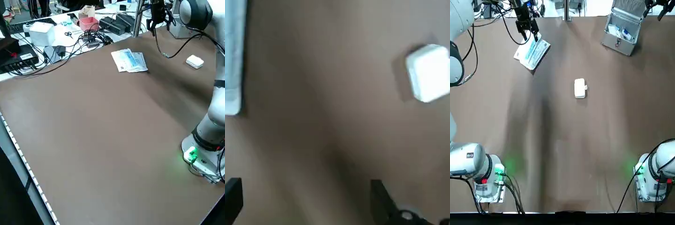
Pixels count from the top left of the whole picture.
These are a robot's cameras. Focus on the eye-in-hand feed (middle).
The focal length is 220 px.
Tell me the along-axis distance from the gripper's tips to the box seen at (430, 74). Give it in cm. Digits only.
30

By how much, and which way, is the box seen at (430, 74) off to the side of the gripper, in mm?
right 226

